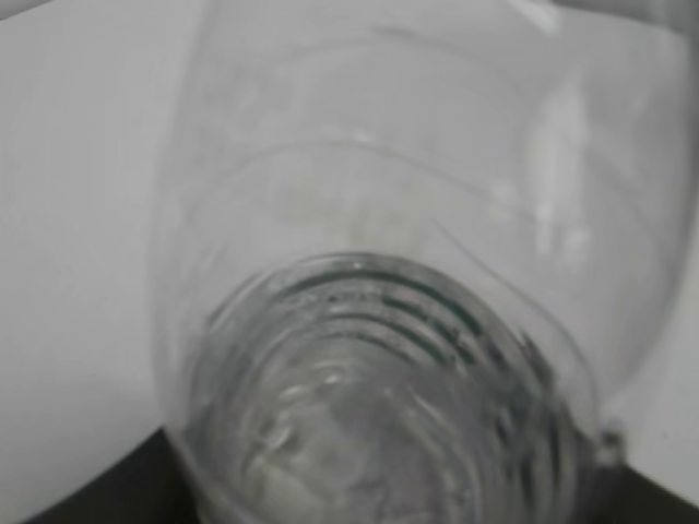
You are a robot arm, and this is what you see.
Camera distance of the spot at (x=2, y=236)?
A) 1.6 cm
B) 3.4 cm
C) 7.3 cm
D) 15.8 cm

D

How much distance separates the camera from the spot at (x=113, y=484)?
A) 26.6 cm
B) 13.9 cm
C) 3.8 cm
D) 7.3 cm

D

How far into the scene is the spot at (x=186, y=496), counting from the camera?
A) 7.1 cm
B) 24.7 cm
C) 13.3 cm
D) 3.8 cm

A

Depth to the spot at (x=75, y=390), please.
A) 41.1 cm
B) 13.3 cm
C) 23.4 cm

B

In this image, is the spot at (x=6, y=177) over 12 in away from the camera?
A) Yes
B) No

B

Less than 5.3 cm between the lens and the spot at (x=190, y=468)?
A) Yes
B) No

B

